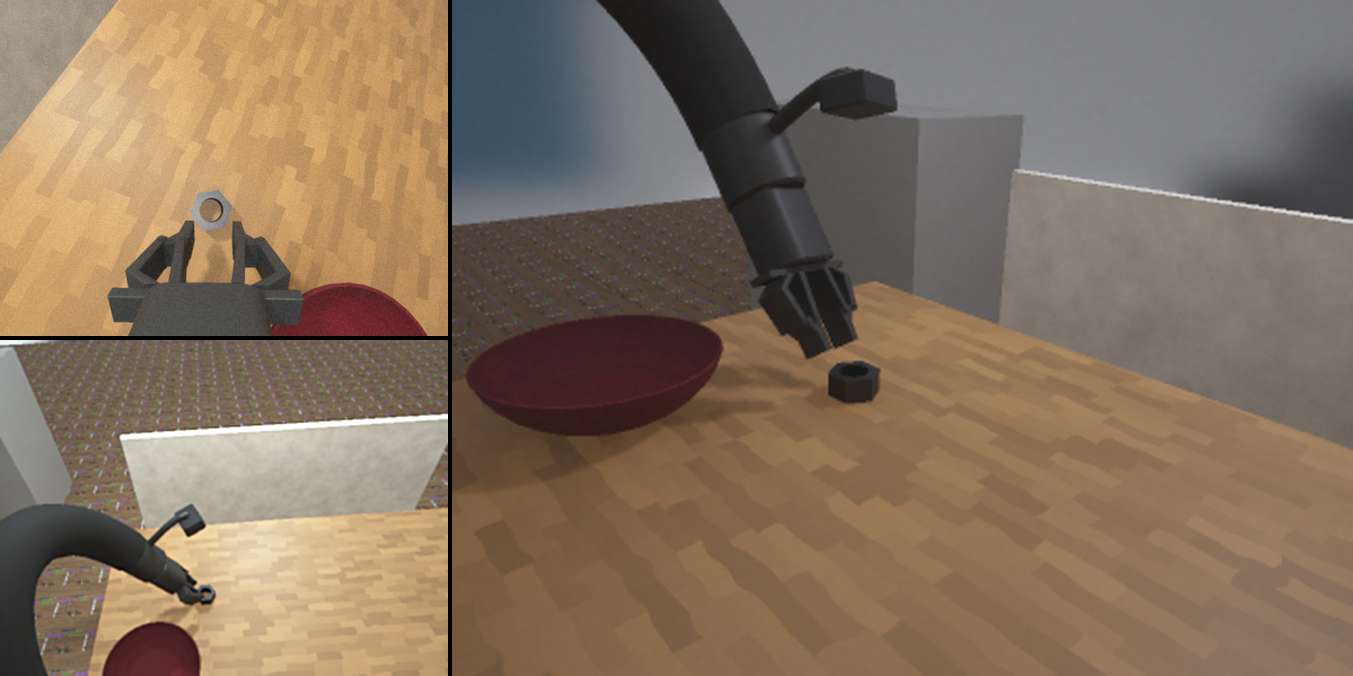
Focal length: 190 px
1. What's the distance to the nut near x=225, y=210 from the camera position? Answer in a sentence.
That's 19.9 centimetres.
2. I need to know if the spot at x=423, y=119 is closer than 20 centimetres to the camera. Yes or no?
No.
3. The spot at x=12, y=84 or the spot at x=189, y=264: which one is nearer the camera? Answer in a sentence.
It's the spot at x=189, y=264.
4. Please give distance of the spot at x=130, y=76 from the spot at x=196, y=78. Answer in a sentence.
They're about 8.4 centimetres apart.
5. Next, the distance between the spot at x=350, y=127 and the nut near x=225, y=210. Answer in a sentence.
They're about 21.7 centimetres apart.
